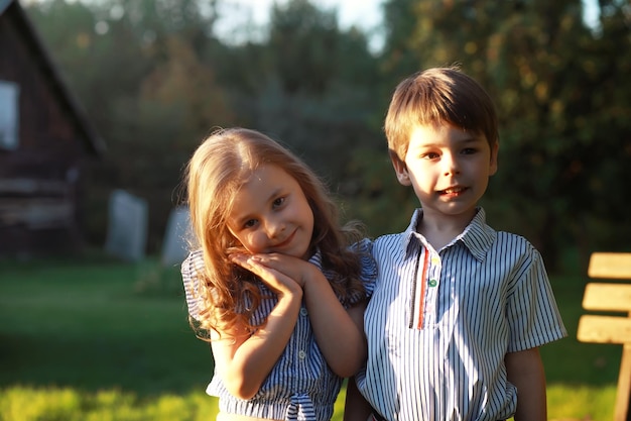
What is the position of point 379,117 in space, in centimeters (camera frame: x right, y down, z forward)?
(116, -169, 1502)

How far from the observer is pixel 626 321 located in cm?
306

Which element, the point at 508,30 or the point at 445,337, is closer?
the point at 445,337

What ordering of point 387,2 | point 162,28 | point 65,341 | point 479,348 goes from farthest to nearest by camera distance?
point 162,28 > point 387,2 > point 65,341 > point 479,348

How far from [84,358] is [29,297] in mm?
4989

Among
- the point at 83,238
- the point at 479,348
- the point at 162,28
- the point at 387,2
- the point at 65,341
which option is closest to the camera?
the point at 479,348

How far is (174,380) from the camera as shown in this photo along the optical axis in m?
6.88

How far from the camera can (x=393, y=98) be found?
2287 mm

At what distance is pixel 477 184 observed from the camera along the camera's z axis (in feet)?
6.98

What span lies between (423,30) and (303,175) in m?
10.9

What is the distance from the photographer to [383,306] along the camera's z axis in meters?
2.23

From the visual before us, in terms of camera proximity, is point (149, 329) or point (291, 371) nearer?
point (291, 371)

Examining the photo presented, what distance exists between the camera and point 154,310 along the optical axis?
10.9 meters

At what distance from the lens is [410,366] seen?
83.0 inches

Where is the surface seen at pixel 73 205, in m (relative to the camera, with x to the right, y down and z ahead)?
(-5.80, -0.12, 19.78)

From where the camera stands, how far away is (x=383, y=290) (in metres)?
2.27

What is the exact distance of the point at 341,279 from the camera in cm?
235

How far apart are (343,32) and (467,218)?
30885 mm

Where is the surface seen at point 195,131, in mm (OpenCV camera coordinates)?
(-3666, -2393, 25156)

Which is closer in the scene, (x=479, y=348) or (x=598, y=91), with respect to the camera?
(x=479, y=348)

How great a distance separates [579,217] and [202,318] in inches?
482

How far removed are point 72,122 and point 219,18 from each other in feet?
60.4

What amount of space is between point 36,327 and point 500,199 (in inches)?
273
